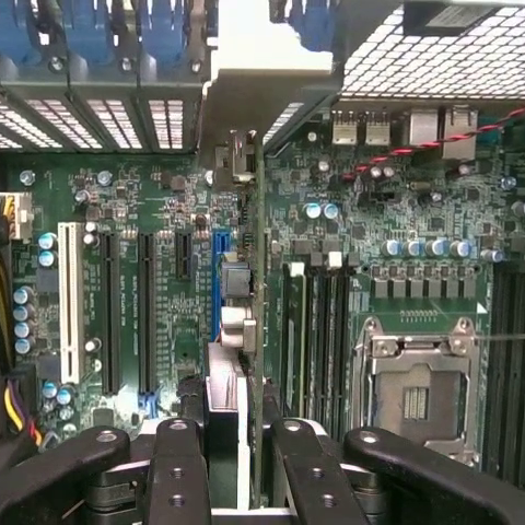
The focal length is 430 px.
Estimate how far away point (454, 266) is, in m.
0.247
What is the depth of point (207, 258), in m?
0.240
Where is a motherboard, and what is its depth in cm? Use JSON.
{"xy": [383, 254], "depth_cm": 24.4}
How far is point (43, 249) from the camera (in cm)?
23.4
